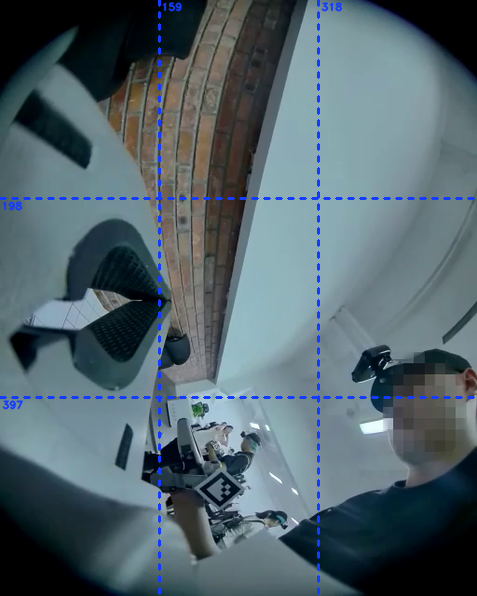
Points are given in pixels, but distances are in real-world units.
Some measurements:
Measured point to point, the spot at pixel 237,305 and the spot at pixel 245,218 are 435 millimetres apart.
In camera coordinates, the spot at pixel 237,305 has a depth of 752 millimetres.
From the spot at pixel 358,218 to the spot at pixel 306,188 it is 428 millimetres.
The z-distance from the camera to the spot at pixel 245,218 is 488 millimetres.
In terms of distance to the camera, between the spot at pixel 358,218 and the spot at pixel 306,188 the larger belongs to the spot at pixel 358,218.
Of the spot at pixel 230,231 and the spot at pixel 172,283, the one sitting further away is the spot at pixel 172,283.
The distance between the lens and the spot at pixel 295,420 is 1957 millimetres.
